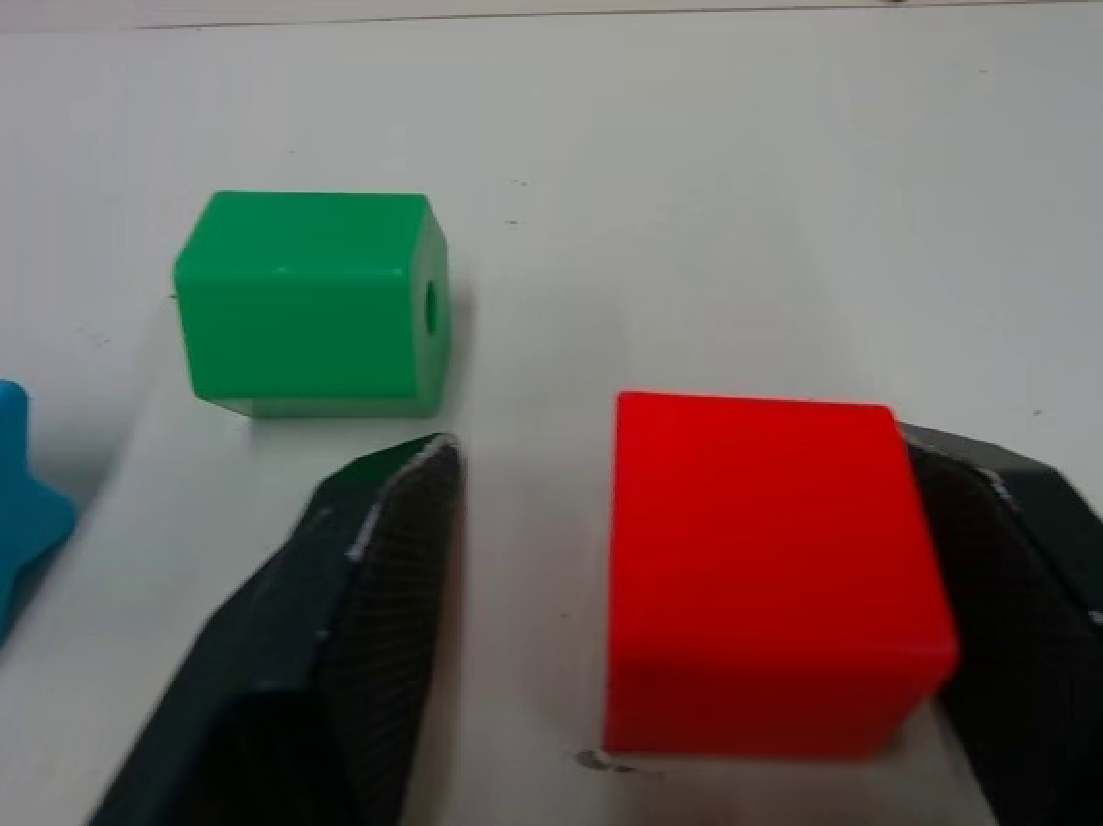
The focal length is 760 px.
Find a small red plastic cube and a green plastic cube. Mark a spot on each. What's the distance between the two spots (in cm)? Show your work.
Small red plastic cube: pixel (771, 565), depth ≈ 7.0 cm
Green plastic cube: pixel (314, 300), depth ≈ 9.5 cm
Difference in the image plane ≈ 5.8 cm
Depth difference = 9.5 - 7.0 = 2.5 cm
Distance = sqrt(difference in the image plane^2 + depth difference^2) = sqrt(5.8^2 + 2.5^2) = 6.3 cm
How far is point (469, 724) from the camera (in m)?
0.087
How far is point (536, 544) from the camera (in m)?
0.103
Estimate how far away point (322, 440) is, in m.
0.114
